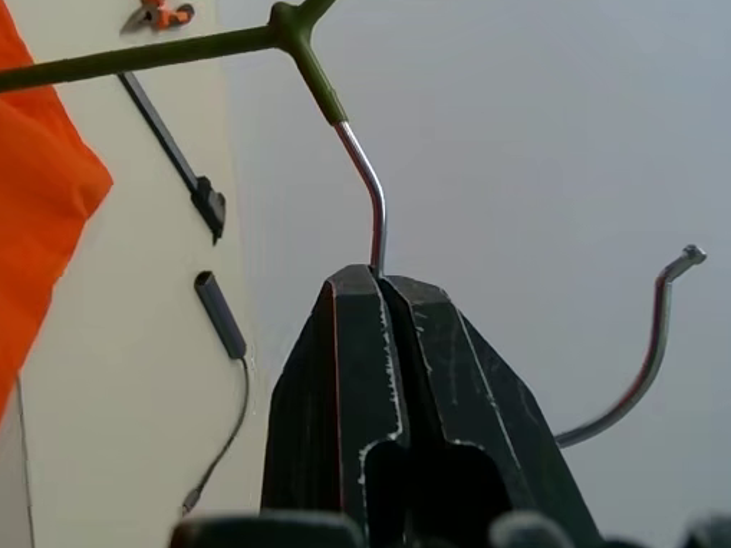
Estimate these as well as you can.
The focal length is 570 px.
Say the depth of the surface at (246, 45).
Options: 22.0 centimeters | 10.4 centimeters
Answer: 10.4 centimeters
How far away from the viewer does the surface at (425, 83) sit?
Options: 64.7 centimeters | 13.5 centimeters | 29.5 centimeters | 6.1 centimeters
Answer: 64.7 centimeters
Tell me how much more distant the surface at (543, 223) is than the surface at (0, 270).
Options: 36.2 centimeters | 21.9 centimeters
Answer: 36.2 centimeters
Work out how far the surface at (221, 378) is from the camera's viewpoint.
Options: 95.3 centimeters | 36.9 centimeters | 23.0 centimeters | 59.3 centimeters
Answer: 59.3 centimeters
